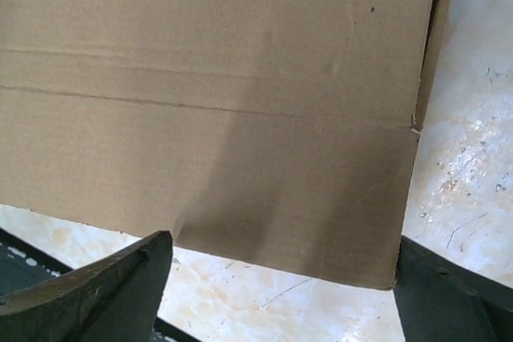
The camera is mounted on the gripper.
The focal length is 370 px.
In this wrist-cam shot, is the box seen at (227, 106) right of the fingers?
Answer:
Nope
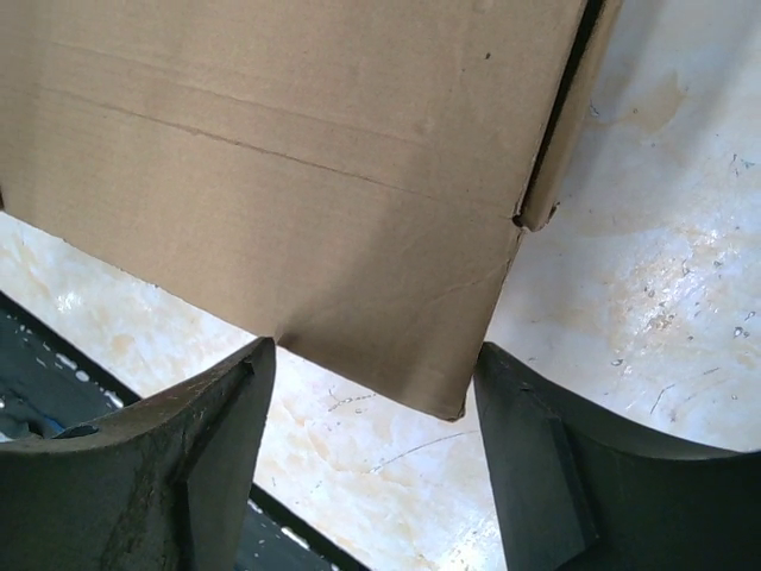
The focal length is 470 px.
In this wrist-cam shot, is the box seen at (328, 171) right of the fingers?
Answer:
Nope
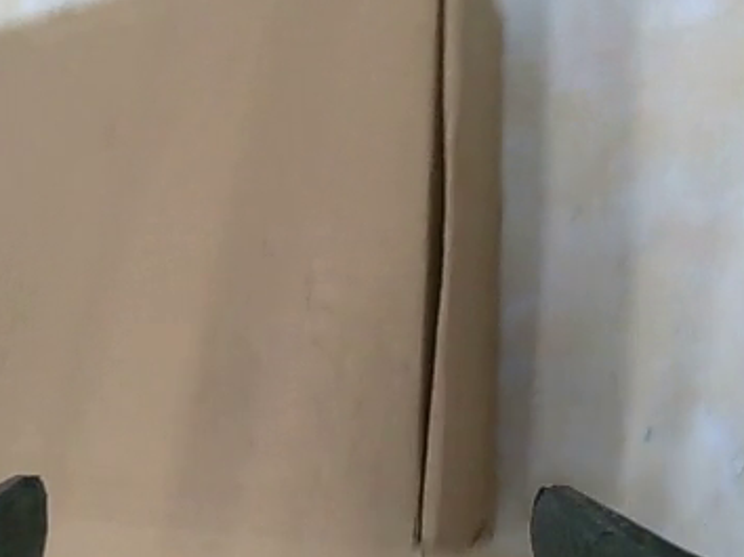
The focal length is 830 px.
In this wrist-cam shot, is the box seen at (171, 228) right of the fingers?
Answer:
Nope
